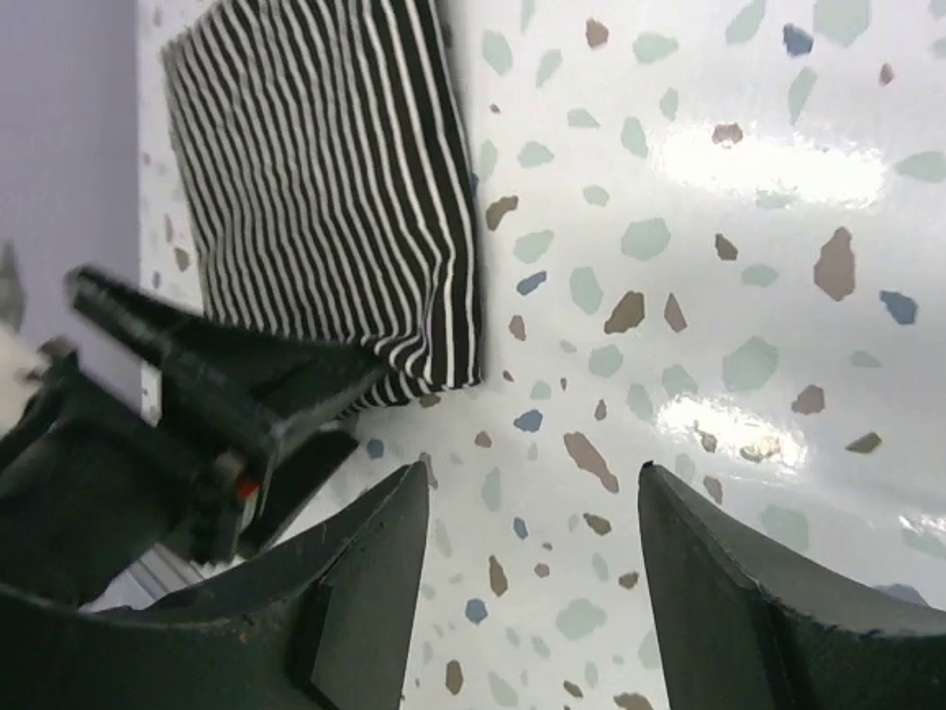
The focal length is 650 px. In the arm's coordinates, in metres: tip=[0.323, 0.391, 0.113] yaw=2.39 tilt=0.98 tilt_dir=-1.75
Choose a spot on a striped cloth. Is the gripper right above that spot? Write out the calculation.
Striped cloth: pixel (318, 146)
Going straight down, the gripper lands at: (711, 432)
Error right in the picture ~ -0.204 m
Error up in the picture ~ 0.129 m
Picture right, in the arm's axes = (cos(yaw), sin(yaw)) = (cos(2.39), sin(2.39)) = (-0.731, 0.683)
Picture up, in the arm's axes = (-sin(yaw), cos(yaw)) = (-0.683, -0.731)
Move = error right * picture right + error up * picture up = -0.204 * (-0.731, 0.683) + 0.129 * (-0.683, -0.731) = (0.061, -0.234) m
Goal = tip + move = (0.323, 0.391) + (0.061, -0.234) = (0.384, 0.157) m
Length of the move = sqrt(0.061**2 + (-0.234)**2) = 0.242 m
Lined up (within 0.02 m)? 0.242 >= 0.02, so no
